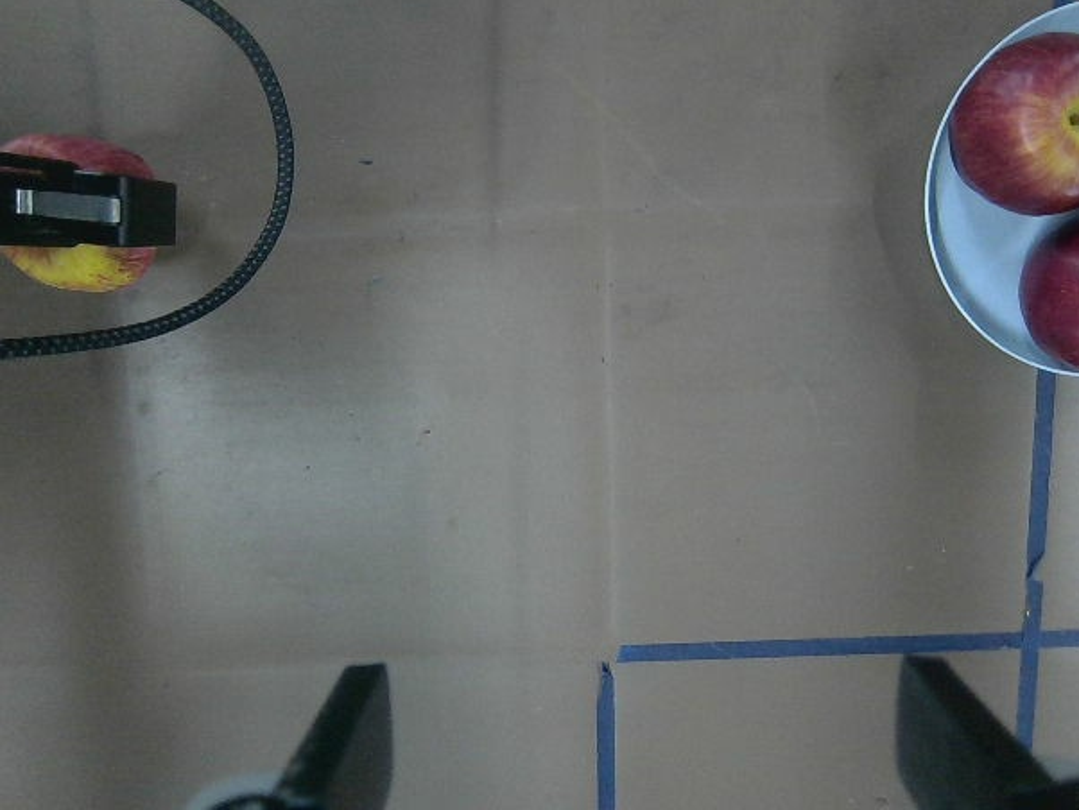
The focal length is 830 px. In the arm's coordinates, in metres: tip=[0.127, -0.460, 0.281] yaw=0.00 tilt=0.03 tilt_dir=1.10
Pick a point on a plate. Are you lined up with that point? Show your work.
Plate: pixel (981, 244)
Going straight down, the gripper lands at: (598, 448)
Offset right in the image: about 0.194 m
Offset up in the image: about 0.101 m
Image right, in the arm's axes = (cos(yaw), sin(yaw)) = (cos(0.00), sin(0.00)) = (1.000, 0.000)
Image up, in the arm's axes = (-sin(yaw), cos(yaw)) = (0.000, 1.000)
Move = offset right * image right + offset up * image up = 0.194 * (1.000, 0.000) + 0.101 * (0.000, 1.000) = (0.194, 0.101) m
Goal = tip + move = (0.127, -0.460) + (0.194, 0.101) = (0.321, -0.359) m
Distance to move = sqrt(0.194^2 + 0.101^2) = 0.219 m
Lined up (within 0.02 m)? 0.219 >= 0.02, so no
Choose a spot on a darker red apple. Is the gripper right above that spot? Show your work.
Darker red apple: pixel (1049, 119)
Going straight down, the gripper lands at: (598, 448)
Offset right in the image: about 0.191 m
Offset up in the image: about 0.148 m
Image right, in the arm's axes = (cos(yaw), sin(yaw)) = (cos(0.00), sin(0.00)) = (1.000, 0.000)
Image up, in the arm's axes = (-sin(yaw), cos(yaw)) = (0.000, 1.000)
Move = offset right * image right + offset up * image up = 0.191 * (1.000, 0.000) + 0.148 * (0.000, 1.000) = (0.191, 0.148) m
Goal = tip + move = (0.127, -0.460) + (0.191, 0.148) = (0.318, -0.312) m
Distance to move = sqrt(0.191^2 + 0.148^2) = 0.242 m
Lined up (within 0.02 m)? 0.242 >= 0.02, so no
